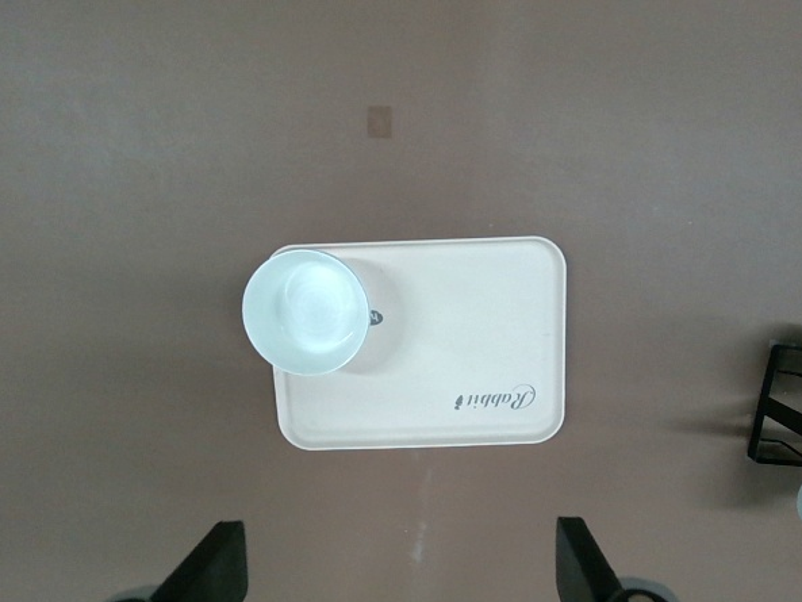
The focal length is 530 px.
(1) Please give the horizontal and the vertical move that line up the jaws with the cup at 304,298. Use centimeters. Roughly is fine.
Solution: Move the gripper 12 cm left and 6 cm up.
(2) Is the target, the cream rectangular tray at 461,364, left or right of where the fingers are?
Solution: Right, I think.
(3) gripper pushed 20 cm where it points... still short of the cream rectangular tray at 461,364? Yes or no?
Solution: yes
